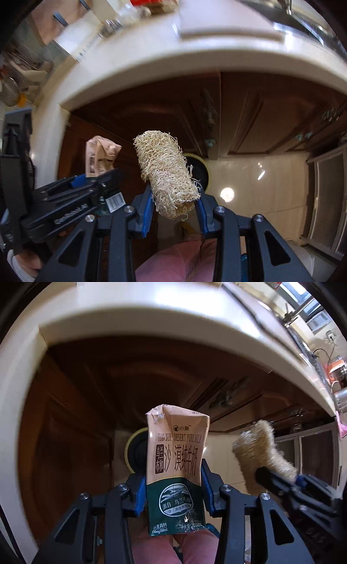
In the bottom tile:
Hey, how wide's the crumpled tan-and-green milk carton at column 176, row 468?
4.1 centimetres

